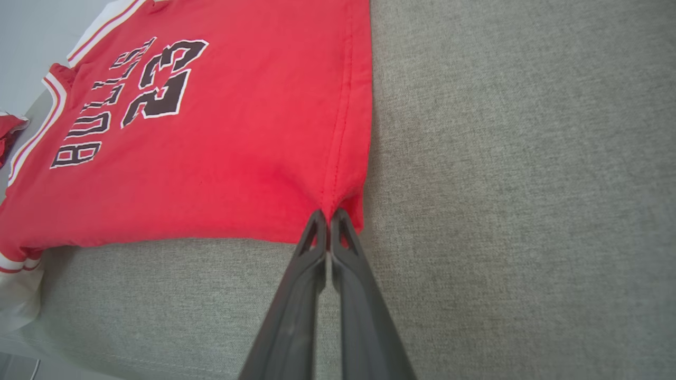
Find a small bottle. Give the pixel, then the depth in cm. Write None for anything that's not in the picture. None
